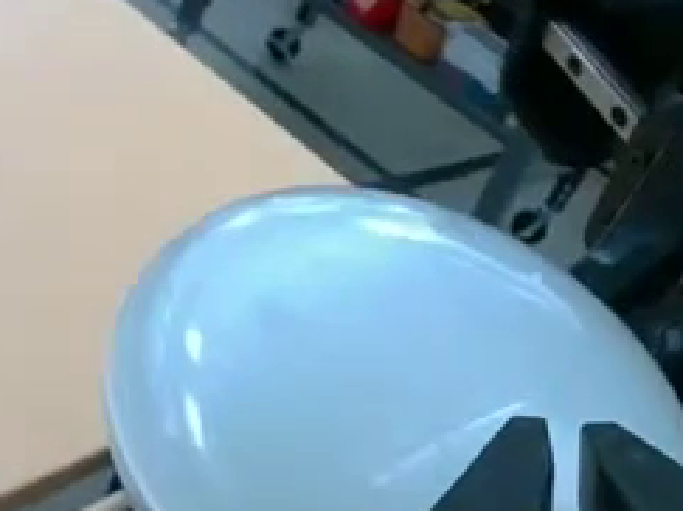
Of the two, the spot at pixel [633, 470] and the spot at pixel [375, 307], which is closest to the camera? Answer in JSON. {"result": "spot at pixel [633, 470]"}
Tell me how far into the scene the spot at pixel [439, 88] sits, measured from the camera. (Unit: centimeters) Answer in JSON. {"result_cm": 248.9}
How far is the spot at pixel [482, 54] from me, looking through this camera in centimeters? Answer in JSON. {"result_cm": 248.0}
Checking: how far is the spot at pixel [192, 167] from my camera right now in centimeters? Answer in JSON. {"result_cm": 99.8}
does the spot at pixel [226, 127] sit further than 78 cm away from the lens
Answer in JSON. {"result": true}
How much distance separates the camera from the spot at pixel [361, 430] in centimeters? Answer in JSON. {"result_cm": 13.3}
